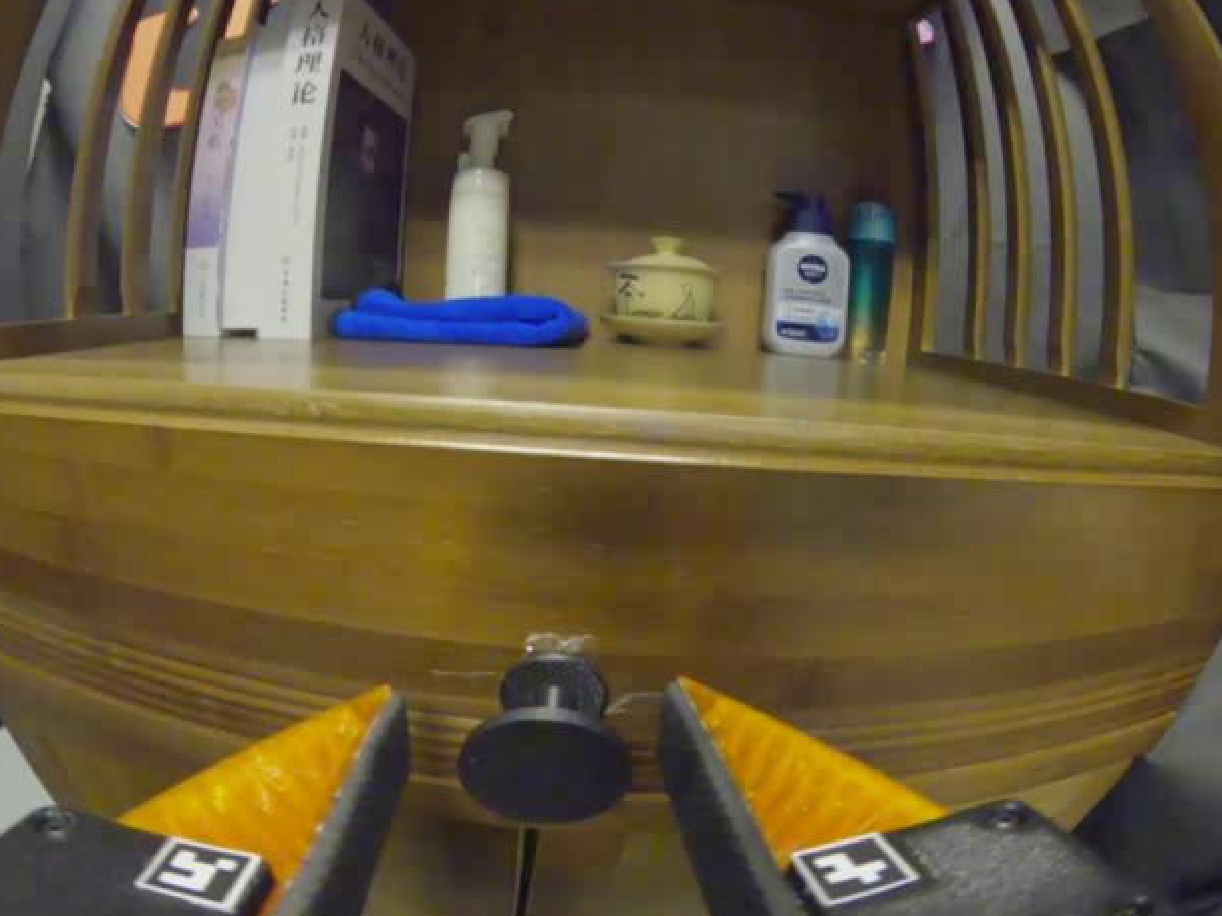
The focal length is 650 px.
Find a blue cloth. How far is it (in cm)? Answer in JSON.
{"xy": [496, 317], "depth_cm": 35.9}
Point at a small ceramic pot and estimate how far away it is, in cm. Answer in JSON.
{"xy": [657, 282], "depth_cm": 40.4}
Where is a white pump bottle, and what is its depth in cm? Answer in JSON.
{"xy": [480, 196], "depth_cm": 43.1}
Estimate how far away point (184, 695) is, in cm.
17.4
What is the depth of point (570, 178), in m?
0.467
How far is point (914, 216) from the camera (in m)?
0.428
